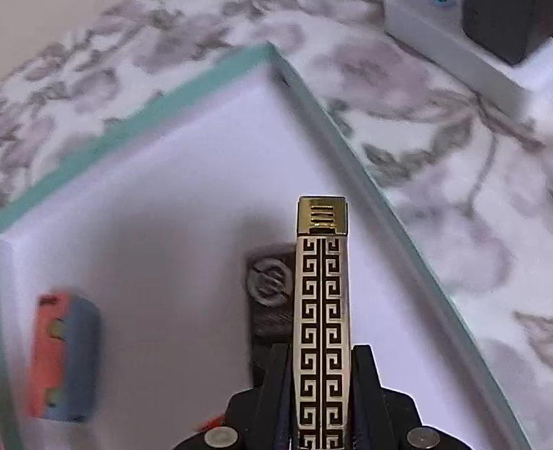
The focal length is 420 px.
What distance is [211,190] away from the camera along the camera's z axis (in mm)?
231

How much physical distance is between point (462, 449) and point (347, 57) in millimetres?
237

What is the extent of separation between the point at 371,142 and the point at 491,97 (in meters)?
0.075

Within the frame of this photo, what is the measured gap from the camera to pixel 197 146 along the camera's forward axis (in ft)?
0.817

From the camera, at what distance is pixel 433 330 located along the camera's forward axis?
16.7 centimetres

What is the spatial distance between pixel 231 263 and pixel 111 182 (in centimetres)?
10.9

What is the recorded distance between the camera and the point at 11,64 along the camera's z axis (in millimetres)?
398

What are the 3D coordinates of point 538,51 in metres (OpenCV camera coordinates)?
(0.137, -0.096, 0.181)

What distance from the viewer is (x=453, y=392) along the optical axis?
154 mm

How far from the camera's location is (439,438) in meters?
0.074

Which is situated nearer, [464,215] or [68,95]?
[464,215]

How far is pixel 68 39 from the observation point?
0.380m

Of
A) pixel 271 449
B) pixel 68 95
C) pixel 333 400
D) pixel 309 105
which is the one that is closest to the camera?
pixel 271 449

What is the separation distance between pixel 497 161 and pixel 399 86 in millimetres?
74

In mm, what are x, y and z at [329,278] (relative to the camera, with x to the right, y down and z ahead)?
(15, 15, 120)

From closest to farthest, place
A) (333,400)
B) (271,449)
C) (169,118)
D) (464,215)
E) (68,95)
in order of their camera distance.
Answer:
(271,449)
(333,400)
(464,215)
(169,118)
(68,95)

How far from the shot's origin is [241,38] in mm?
288

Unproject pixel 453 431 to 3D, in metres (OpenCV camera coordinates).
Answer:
(0.071, 0.084, 0.147)

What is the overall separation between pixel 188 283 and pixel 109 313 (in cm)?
5.2

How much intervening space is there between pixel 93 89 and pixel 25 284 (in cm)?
16.7

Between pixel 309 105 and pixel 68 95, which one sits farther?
pixel 68 95

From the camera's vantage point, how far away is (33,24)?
1.230 feet

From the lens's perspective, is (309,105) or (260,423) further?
(309,105)
